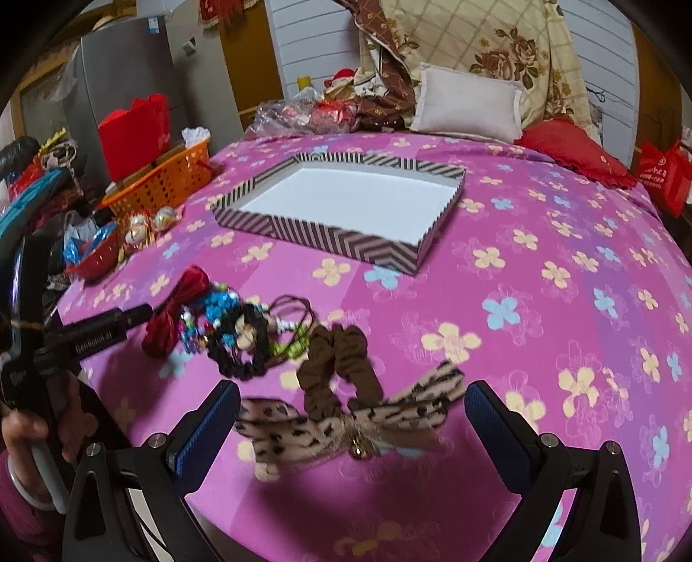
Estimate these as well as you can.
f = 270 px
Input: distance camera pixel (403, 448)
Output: 0.148 metres.
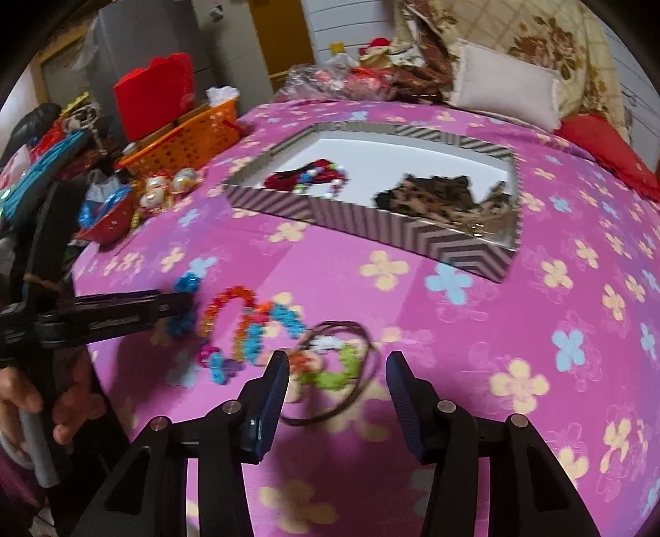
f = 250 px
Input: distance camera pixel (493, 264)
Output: 0.161 metres.
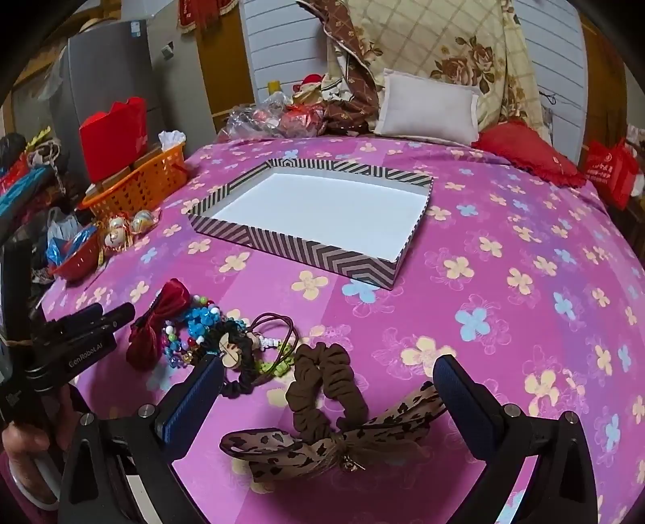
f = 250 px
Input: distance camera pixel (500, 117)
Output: 0.659 metres.
